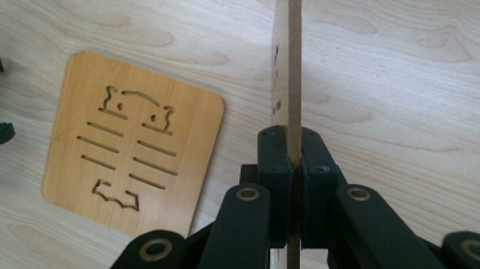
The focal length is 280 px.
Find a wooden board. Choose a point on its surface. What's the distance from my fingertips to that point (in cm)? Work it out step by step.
Where the fingertips would meet: at (285, 148), depth ≈ 11.2 cm
Wooden board: at (138, 124), depth ≈ 22.9 cm
Ahead = object depth − fingertip depth = 22.9 − 11.2 = 11.7 cm
Right of the fingertips ≈ -11.1 cm
Down from the fingertips ≈ -1.3 cm
Total distance = √(ahead² + right² + down²) = √(11.7² + (-11.1)² + (-1.3)²) = 16.2 cm
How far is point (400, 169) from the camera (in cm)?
20.7
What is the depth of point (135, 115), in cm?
22.8
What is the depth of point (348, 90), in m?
0.209
